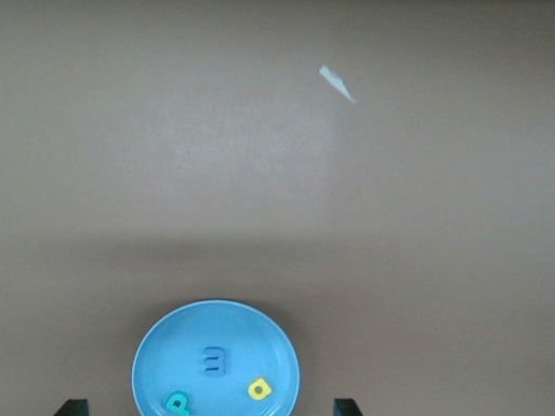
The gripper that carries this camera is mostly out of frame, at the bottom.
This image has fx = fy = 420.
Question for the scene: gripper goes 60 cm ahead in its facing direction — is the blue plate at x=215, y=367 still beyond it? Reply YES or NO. NO.
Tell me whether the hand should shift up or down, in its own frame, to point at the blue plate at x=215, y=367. Down.
